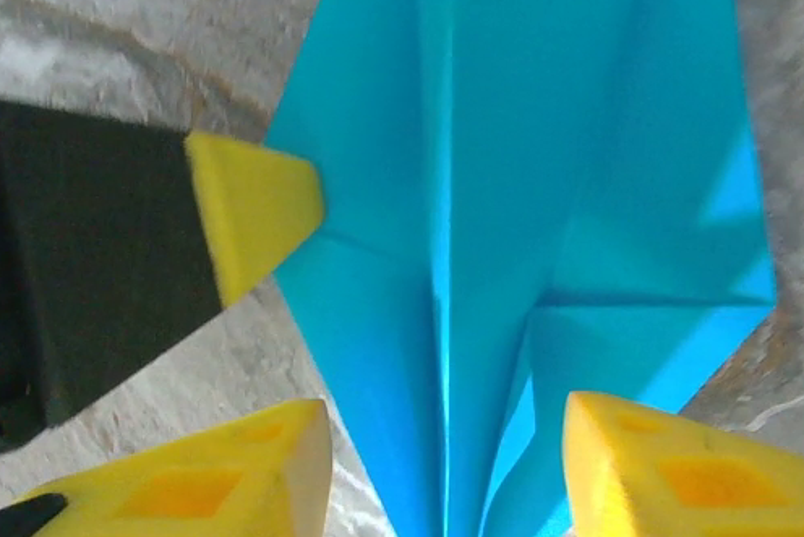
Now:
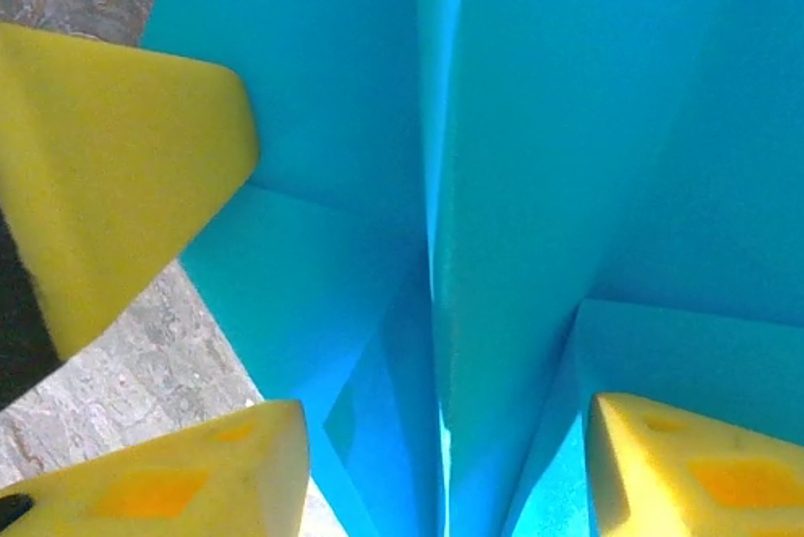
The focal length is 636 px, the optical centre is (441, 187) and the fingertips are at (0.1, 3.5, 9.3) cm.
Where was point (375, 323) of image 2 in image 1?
[395, 328]
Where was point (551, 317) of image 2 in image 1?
[515, 311]
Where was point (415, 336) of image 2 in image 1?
[425, 335]
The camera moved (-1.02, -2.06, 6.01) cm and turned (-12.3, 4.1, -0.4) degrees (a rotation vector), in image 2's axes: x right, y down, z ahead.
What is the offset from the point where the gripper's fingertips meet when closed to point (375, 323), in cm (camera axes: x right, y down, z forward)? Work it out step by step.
Same point in image 1: (395, 328)
Lens distortion: small
Corrected for the turn = (395, 328) rotated by (12.3, -4.1, 0.4) degrees = (350, 189)
Shift in y = 189 - 323 = -134 px
Pixels from centre = 189 - 187 = 2 px
Depth = (focal length * move down - pixels from centre * move ahead) / shift = (636 * (-2.06) - 2 * 6.01) / (-134) = (-1310.16 - 12.02) / (-134) = -1322.18 / (-134) = 9.9 cm
Right of the camera = (x - centre x) * depth / focal length = (375 - 441) * 9.9 / 636 = -1.0 cm
Down from the camera = (y - centre y) * depth / focal length = (323 - 187) * 9.9 / 636 = 2.1 cm
Offset = (right, down, depth) - fingertips = (-1.0, 2.1, 9.9) - (0.1, 3.5, 9.3) = (-1.1, -1.4, 0.6) cm
Would closing now pinch that exact spot? maybe
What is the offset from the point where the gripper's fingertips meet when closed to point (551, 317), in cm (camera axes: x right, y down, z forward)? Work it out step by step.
Same point in image 1: (515, 311)
Lens distortion: small
Corrected for the turn = (515, 311) rotated by (12.3, -4.1, 0.4) degrees = (468, 173)
Shift in y = 173 - 317 = -144 px
Pixels from centre = 173 - 187 = -14 px
Depth = (focal length * move down - pixels from centre * move ahead) / shift = (636 * (-2.06) - (-14) * 6.01) / (-144) = (-1310.16 - (-84.14)) / (-144) = -1226.02 / (-144) = 8.5 cm
Right of the camera = (x - centre x) * depth / focal length = (551 - 441) * 8.5 / 636 = 1.5 cm
Down from the camera = (y - centre y) * depth / focal length = (317 - 187) * 8.5 / 636 = 1.7 cm
Offset = (right, down, depth) - fingertips = (1.5, 1.7, 8.5) - (0.1, 3.5, 9.3) = (1.4, -1.8, -0.8) cm
Would closing now pinch that exact spot? no
